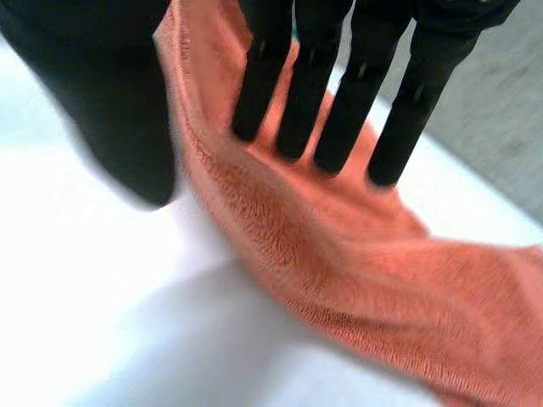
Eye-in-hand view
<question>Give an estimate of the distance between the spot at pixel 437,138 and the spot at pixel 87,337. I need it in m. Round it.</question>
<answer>It comes to 0.66 m.</answer>
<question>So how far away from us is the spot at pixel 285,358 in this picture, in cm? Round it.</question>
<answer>It's about 20 cm away.</answer>
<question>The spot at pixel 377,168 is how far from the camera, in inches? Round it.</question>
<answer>The spot at pixel 377,168 sits about 5 in away.</answer>
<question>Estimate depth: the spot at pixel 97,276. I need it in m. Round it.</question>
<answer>The spot at pixel 97,276 sits about 0.19 m away.</answer>
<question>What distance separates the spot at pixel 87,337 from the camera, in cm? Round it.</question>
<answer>Approximately 17 cm.</answer>
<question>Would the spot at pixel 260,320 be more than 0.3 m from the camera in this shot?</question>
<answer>No.</answer>
